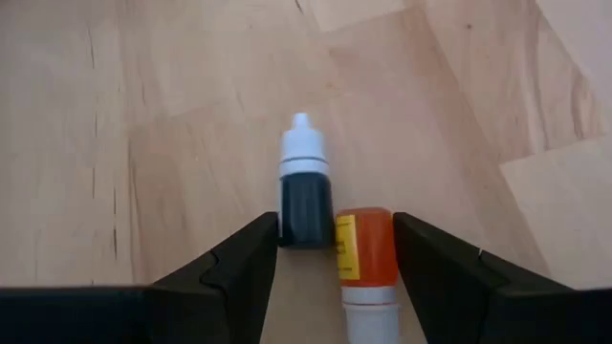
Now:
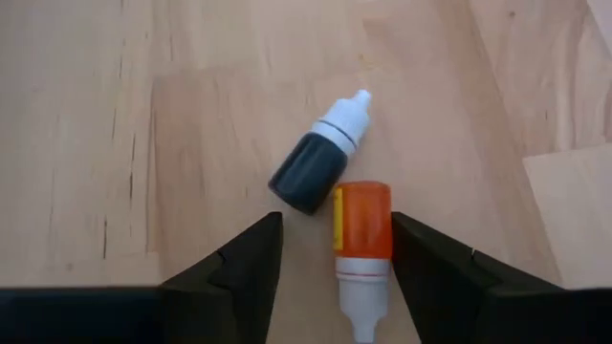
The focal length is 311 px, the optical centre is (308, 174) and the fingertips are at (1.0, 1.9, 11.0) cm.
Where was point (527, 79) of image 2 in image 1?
[493, 89]
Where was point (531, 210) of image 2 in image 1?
[515, 218]
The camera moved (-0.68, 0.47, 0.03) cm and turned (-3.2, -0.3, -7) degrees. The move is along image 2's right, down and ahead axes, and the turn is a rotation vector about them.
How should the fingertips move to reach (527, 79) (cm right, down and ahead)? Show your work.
In image 1: (493, 89)
Lens distortion: small, but the parallax is too slight for a reliable depth
Depth by eye: about 11.0 cm
Right of the camera: about 7.9 cm
Down from the camera: about -3.4 cm
Offset = (right, down, depth) - fingertips = (7.9, -3.4, 11.0) - (1.0, 1.9, 11.0) = (6.9, -5.3, 0.0) cm
Is that point where the fingertips would close? no
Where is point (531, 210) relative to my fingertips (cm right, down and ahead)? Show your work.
In image 1: (515, 218)
Lens distortion: small
With the camera's turn undone = (515, 218) rotated by (3.2, 0.3, 7) degrees = (510, 225)
Disparity in x = 510 - 531 = -21 px
Pixels from centre = 510 - 308 = 202 px
Depth = (focal length * move right - pixels from centre * move ahead) / disparity = (311 * (-0.68) - 202 * 0.03) / (-21) = (-211.48 - 6.06) / (-21) = -217.54 / (-21) = 10.4 cm
Right of the camera = (x - centre x) * depth / focal length = (531 - 308) * 10.4 / 311 = 7.5 cm
Down from the camera = (y - centre y) * depth / focal length = (210 - 174) * 10.4 / 311 = 1.2 cm
Offset = (right, down, depth) - fingertips = (7.5, 1.2, 10.4) - (1.0, 1.9, 11.0) = (6.5, -0.7, -0.6) cm
Is that point where the fingertips would close? no
